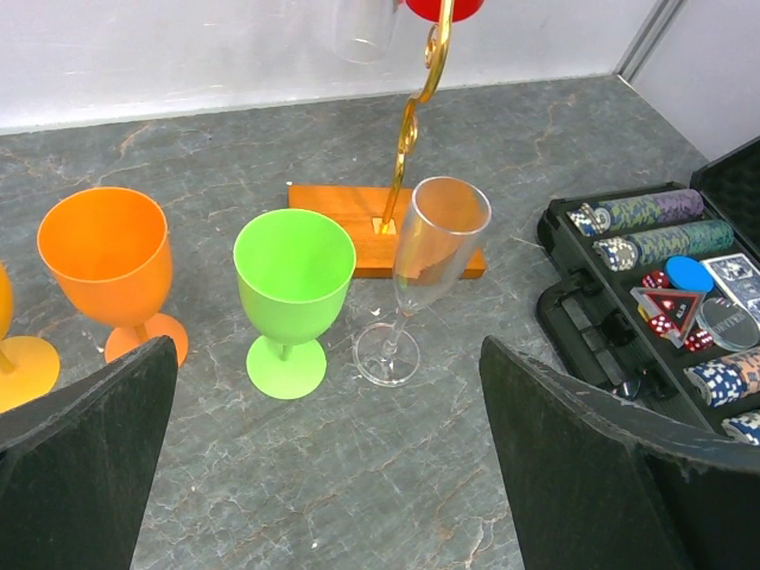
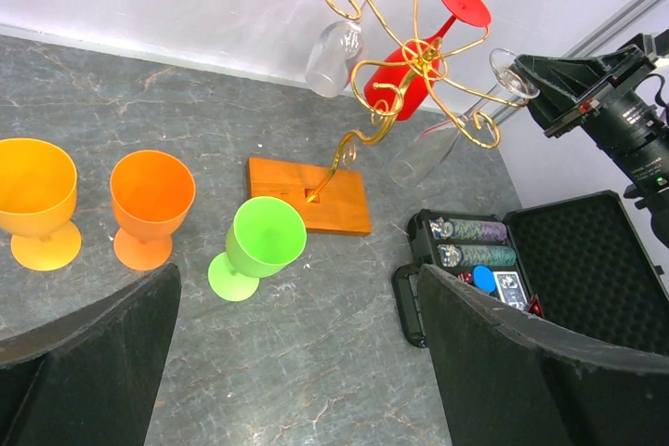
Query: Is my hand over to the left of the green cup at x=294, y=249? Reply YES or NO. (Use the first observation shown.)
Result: NO
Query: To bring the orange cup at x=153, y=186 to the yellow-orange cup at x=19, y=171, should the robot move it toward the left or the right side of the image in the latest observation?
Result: left
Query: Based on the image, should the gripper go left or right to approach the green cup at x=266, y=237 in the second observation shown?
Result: left
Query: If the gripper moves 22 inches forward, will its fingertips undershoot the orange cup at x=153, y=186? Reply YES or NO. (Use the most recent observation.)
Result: NO
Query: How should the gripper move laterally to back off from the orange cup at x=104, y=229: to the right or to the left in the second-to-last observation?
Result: right
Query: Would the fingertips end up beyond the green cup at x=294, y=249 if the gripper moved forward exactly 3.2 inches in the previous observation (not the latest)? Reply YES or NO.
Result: NO
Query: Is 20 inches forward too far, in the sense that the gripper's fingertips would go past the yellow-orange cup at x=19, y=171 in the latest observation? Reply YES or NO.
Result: YES
